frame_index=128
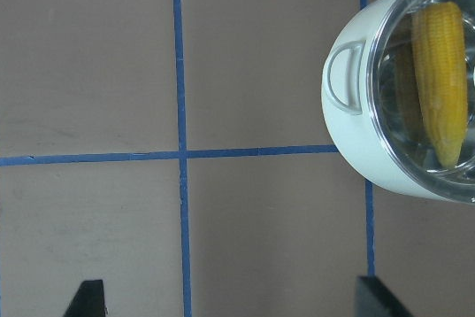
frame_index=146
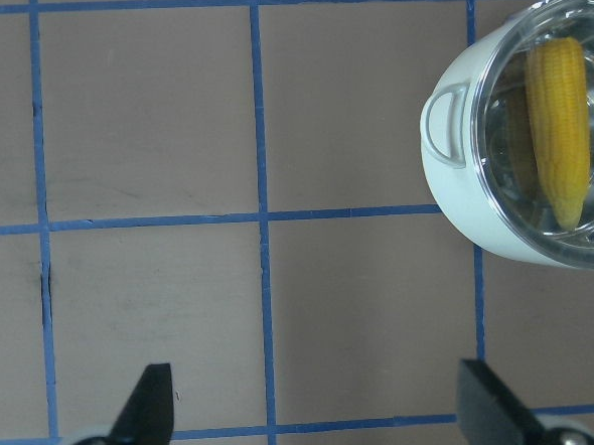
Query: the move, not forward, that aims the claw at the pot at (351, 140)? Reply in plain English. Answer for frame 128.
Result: Move 16 cm right and 3 cm up.
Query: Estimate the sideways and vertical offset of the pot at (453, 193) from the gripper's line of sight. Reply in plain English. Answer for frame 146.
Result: Roughly 16 cm right and 4 cm up.
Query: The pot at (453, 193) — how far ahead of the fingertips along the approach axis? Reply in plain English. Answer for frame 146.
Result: The pot at (453, 193): 28 cm.
